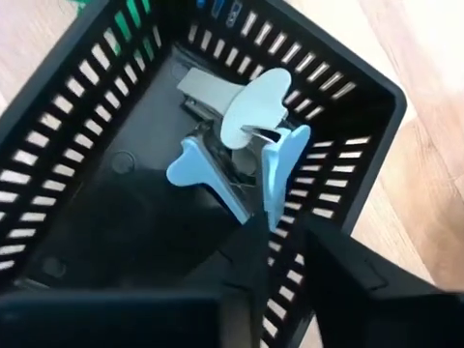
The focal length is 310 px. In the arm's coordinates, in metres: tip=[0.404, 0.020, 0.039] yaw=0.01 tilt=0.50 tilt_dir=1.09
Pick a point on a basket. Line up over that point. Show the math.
Basket: at (47, 165)
Spot straight below the gripper: (254, 218)
Error right in the picture ≈ -0.083 m
Error up in the picture ≈ 0.022 m
Picture right, in the arm's axes = (cos(yaw), sin(yaw)) = (cos(0.01), sin(0.01)) = (1.000, 0.010)
Picture up, in the arm's axes = (-sin(yaw), cos(yaw)) = (-0.010, 1.000)
Move = error right × picture right + error up × picture up = -0.083 × (1.000, 0.010) + 0.022 × (-0.010, 1.000) = (-0.083, 0.021) m
Goal = tip + move = (0.404, 0.020) + (-0.083, 0.021) = (0.321, 0.041) m
Distance to move = √((-0.083)² + 0.021²) = 0.086 m
Already lined up (within 0.02 m)? 0.086 ≥ 0.02, so no
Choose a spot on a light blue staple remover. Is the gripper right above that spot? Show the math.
Light blue staple remover: at (277, 172)
Spot straight below the gripper: (254, 218)
Error right in the picture ≈ -0.001 m
Error up in the picture ≈ 0.020 m
Picture right, in the arm's axes = (cos(yaw), sin(yaw)) = (cos(0.01), sin(0.01)) = (1.000, 0.010)
Picture up, in the arm's axes = (-sin(yaw), cos(yaw)) = (-0.010, 1.000)
Move = error right × picture right + error up × picture up = -0.001 × (1.000, 0.010) + 0.020 × (-0.010, 1.000) = (-0.001, 0.020) m
Goal = tip + move = (0.404, 0.020) + (-0.001, 0.020) = (0.403, 0.040) m
Distance to move = √((-0.001)² + 0.020²) = 0.02002 m
Lined up (within 0.02 m)? 0.02002 ≥ 0.02, so no
